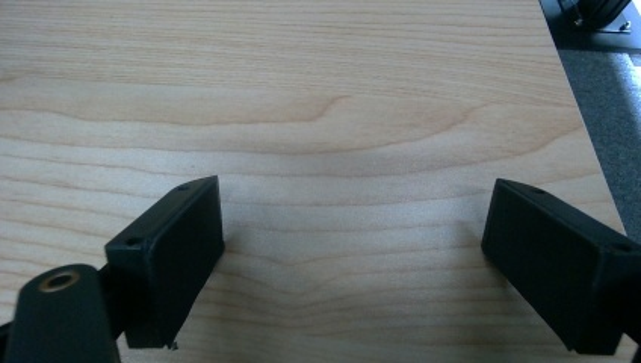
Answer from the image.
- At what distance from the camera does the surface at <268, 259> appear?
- Approx. 12.2 cm
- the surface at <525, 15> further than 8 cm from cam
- Yes
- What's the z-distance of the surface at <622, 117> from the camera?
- Approx. 89.3 cm
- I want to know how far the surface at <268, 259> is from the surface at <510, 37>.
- Approx. 16.2 cm
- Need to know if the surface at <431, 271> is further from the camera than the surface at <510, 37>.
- No
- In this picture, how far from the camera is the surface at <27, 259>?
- Approx. 12.5 cm
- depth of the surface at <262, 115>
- Approx. 15.0 cm
